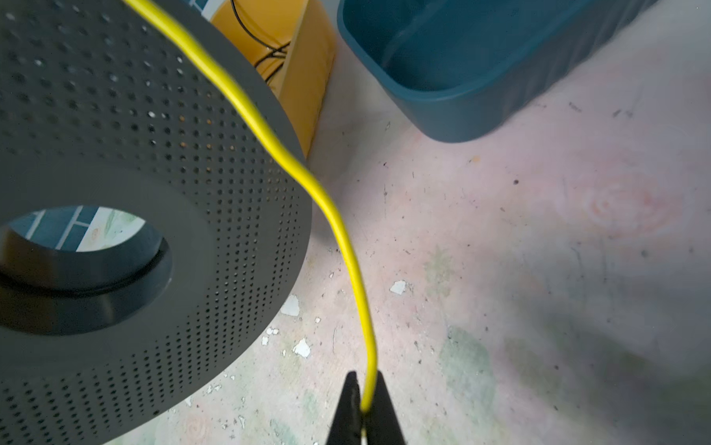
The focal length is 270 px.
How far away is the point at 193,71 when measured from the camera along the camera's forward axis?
96mm

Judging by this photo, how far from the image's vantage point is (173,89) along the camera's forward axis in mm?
94

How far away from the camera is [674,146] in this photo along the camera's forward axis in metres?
0.15

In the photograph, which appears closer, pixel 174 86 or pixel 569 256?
pixel 174 86

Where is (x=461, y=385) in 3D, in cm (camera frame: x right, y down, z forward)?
(6.5, 9.4, 15.9)

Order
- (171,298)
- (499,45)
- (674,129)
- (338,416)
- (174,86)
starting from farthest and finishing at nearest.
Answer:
1. (499,45)
2. (674,129)
3. (171,298)
4. (174,86)
5. (338,416)

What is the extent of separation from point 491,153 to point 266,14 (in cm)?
30.9

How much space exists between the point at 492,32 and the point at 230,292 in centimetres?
26.6

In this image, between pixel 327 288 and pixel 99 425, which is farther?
pixel 327 288

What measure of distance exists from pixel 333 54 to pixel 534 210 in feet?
0.81

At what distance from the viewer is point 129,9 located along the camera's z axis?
8.1cm

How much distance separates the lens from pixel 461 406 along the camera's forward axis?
0.16 metres

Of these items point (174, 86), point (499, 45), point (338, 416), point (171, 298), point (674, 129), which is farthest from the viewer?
point (499, 45)

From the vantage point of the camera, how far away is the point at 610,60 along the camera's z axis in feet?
0.58

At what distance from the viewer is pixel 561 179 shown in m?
0.17

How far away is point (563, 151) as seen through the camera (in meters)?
0.17

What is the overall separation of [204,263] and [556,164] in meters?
0.22

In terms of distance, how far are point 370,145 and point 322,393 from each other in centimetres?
19.8

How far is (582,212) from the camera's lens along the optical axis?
15.8 cm

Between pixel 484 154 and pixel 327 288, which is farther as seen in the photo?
pixel 327 288

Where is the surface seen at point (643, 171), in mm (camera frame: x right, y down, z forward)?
(167, -28, 151)

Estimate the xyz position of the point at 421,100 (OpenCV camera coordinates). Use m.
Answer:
(0.039, -0.066, 0.156)

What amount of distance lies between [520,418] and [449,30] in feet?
0.91
